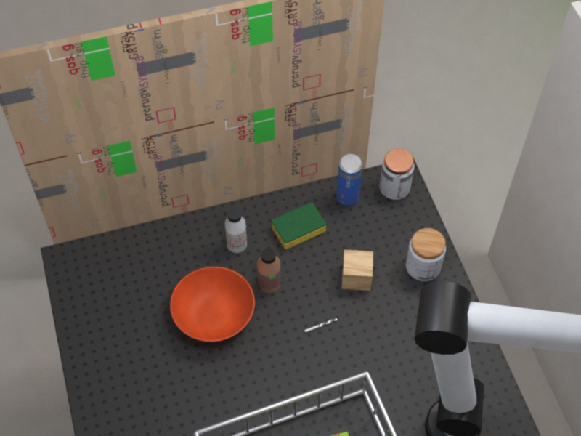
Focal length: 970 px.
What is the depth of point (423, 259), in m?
2.041
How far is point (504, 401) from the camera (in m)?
1.961
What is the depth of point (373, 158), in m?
3.061
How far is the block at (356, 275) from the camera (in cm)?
214.4
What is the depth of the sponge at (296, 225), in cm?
222.3
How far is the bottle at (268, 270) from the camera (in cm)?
207.2
